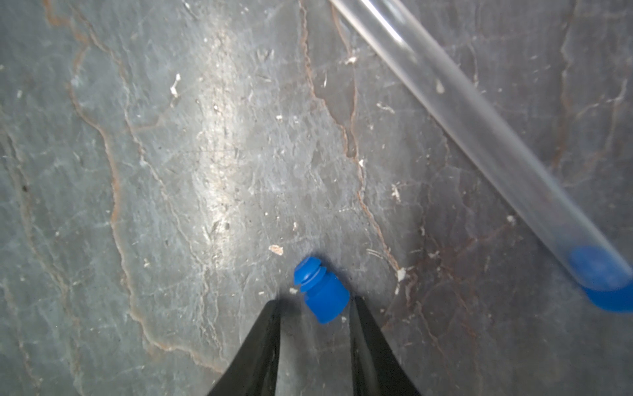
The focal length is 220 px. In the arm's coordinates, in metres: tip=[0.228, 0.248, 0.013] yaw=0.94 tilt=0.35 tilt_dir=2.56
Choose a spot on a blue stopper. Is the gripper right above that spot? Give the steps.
Blue stopper: at (326, 297)
Where the gripper would land: (312, 318)
Gap right in the image ≈ 0.005 m
Gap up in the image ≈ 0.011 m
Image right, in the arm's axes = (cos(yaw), sin(yaw)) = (cos(0.94), sin(0.94)) = (0.590, 0.808)
Image up, in the arm's axes = (-sin(yaw), cos(yaw)) = (-0.808, 0.590)
Move = gap right × image right + gap up × image up = 0.005 × (0.590, 0.808) + 0.011 × (-0.808, 0.590) = (-0.006, 0.011) m
Goal = tip + move = (0.228, 0.248) + (-0.006, 0.011) = (0.222, 0.259) m
Length of the move = √((-0.006)² + 0.011²) = 0.013 m
Lined up (within 0.02 m)? 0.013 < 0.02, so yes
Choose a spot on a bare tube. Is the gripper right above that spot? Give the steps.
Bare tube: at (381, 19)
Where the gripper would land: (312, 318)
Gap right in the image ≈ 0.025 m
Gap up in the image ≈ 0.113 m
Image right, in the arm's axes = (cos(yaw), sin(yaw)) = (cos(0.94), sin(0.94)) = (0.590, 0.808)
Image up, in the arm's axes = (-sin(yaw), cos(yaw)) = (-0.808, 0.590)
Move = gap right × image right + gap up × image up = 0.025 × (0.590, 0.808) + 0.113 × (-0.808, 0.590) = (-0.077, 0.087) m
Goal = tip + move = (0.228, 0.248) + (-0.077, 0.087) = (0.151, 0.335) m
Length of the move = √((-0.077)² + 0.087²) = 0.116 m
Lined up (within 0.02 m)? 0.116 ≥ 0.02, so no
